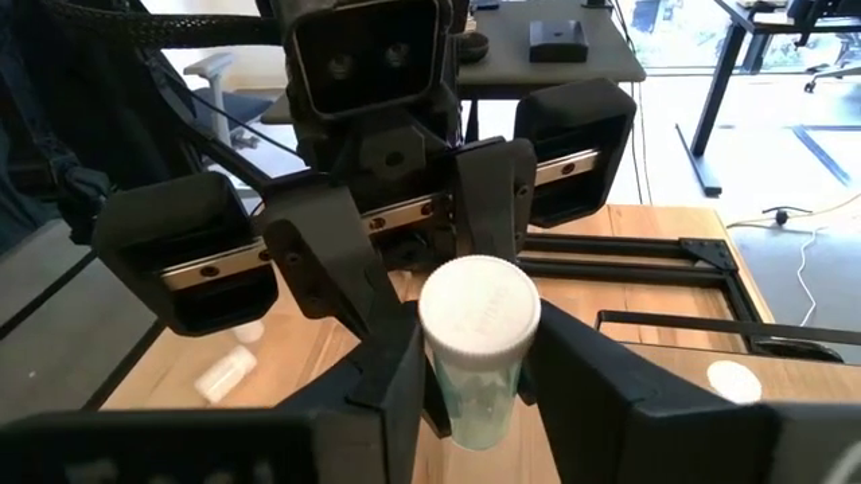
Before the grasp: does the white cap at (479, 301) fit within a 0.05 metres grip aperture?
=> yes
